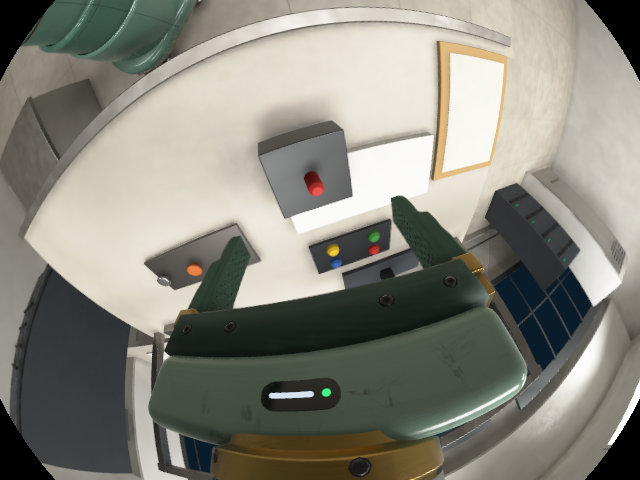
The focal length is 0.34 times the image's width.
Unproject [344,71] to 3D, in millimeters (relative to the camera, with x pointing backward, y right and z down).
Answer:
(-242, 35, -242)

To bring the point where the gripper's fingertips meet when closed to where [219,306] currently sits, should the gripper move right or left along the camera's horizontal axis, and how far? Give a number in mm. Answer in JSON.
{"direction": "left", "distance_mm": 52}

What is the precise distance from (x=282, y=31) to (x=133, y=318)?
0.888 meters

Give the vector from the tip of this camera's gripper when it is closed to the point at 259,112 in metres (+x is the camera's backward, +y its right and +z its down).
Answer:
(-0.108, -0.083, -0.172)

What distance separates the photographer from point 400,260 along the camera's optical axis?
2.011ft

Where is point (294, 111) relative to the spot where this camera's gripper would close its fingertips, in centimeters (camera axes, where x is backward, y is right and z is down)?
(-12.0, -3.4, -17.8)

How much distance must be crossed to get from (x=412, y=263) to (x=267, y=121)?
0.586 metres

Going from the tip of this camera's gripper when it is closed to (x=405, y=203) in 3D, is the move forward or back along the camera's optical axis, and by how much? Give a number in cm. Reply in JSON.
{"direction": "back", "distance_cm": 2.5}

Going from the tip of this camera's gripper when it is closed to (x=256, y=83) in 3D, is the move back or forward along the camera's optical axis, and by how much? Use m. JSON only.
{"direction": "forward", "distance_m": 0.076}

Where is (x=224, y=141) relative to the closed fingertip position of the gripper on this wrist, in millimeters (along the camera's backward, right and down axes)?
(-123, -139, -138)

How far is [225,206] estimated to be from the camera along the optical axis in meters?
0.356

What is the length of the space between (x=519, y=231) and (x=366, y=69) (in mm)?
2615

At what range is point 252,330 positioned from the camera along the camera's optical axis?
6.0cm

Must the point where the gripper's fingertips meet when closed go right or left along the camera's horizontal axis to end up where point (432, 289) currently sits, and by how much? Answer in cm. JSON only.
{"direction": "right", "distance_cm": 3.6}

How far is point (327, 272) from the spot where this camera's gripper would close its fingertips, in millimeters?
440

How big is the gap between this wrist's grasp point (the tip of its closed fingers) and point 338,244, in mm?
336

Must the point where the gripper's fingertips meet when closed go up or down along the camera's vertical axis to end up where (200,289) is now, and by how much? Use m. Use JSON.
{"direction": "down", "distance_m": 0.037}

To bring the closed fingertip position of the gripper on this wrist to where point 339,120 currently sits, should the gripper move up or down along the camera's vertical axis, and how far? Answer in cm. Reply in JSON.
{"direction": "up", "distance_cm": 17.7}

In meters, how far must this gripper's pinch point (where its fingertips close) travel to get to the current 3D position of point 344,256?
0.379

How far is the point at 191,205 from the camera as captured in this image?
33.2cm
